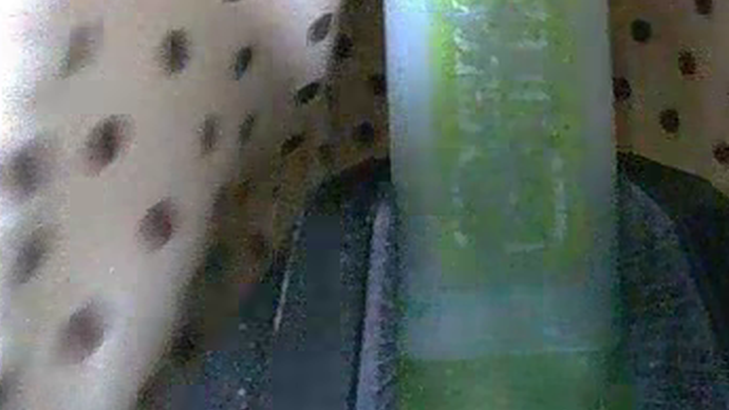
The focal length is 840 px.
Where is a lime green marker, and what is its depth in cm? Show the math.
Position in the image: (487, 115)
Opposite edges: (391, 147), (612, 133)
Size in the image = √((612 - 391)² + (147 - 133)²) = 221 px
True size ≈ 2.2 cm
Depth = focal length × true size / size in the image = 840 × 2.2 / 221 = 8.4 cm
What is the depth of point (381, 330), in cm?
6.7
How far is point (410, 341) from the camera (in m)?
0.08
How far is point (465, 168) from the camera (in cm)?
8.1
